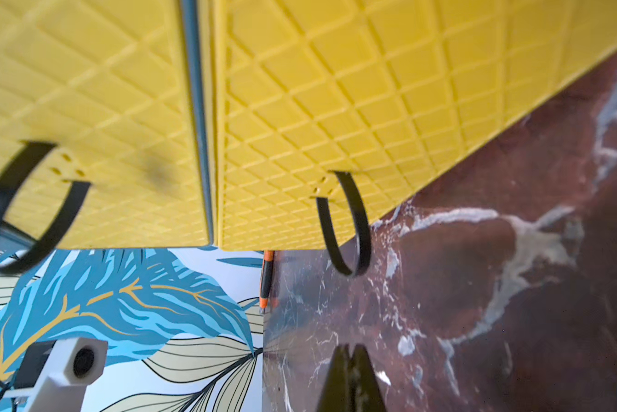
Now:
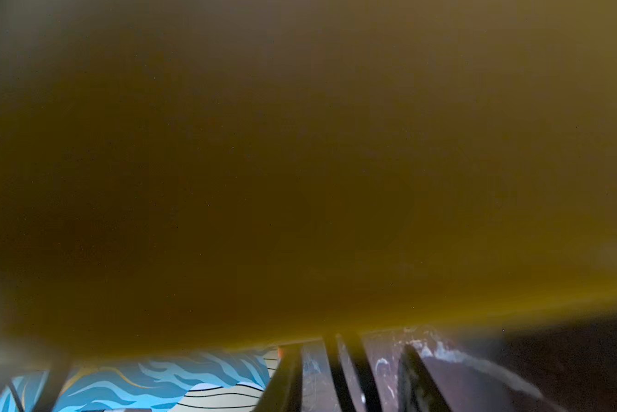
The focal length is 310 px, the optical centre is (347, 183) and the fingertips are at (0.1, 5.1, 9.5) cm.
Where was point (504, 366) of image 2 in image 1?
[469, 206]
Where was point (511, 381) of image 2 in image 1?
[473, 216]
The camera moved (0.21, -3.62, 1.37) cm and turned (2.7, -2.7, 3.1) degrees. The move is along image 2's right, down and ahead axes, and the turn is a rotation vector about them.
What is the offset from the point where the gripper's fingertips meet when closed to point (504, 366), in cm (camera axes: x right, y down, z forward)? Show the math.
In image 1: (469, 206)
Lens distortion: small
With the camera's turn undone = (469, 206) rotated by (-2.7, 2.7, -3.1) degrees = (488, 214)
Disparity in y = 214 − 366 = -152 px
Pixels from centre = 214 − 183 = 31 px
Depth = (focal length × move down − pixels from centre × move ahead) / disparity = (310 × (-3.62) − 31 × 1.37) / (-152) = (-1122.2 − 42.47) / (-152) = -1164.67 / (-152) = 7.7 cm
Right of the camera ≈ 3.9 cm
Down from the camera ≈ 4.2 cm
From the fingertips = (right, down, depth) − fingertips = (3.9, 4.2, 7.7) − (0.1, 5.1, 9.5) = (3.8, -0.9, -1.8) cm
Between the fingers? maybe
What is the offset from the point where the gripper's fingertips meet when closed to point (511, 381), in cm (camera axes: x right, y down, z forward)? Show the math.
In image 1: (473, 216)
Lens distortion: small
With the camera's turn undone = (473, 216) rotated by (-2.7, 2.7, -3.1) degrees = (493, 224)
Disparity in y = 224 − 381 = -157 px
Pixels from centre = 224 − 183 = 41 px
Depth = (focal length × move down − pixels from centre × move ahead) / disparity = (310 × (-3.62) − 41 × 1.37) / (-157) = (-1122.2 − 56.17) / (-157) = -1178.37 / (-157) = 7.5 cm
Right of the camera ≈ 4.0 cm
Down from the camera ≈ 4.5 cm
From the fingertips = (right, down, depth) − fingertips = (4.0, 4.5, 7.5) − (0.1, 5.1, 9.5) = (3.9, -0.6, -2.0) cm
Between the fingers? maybe
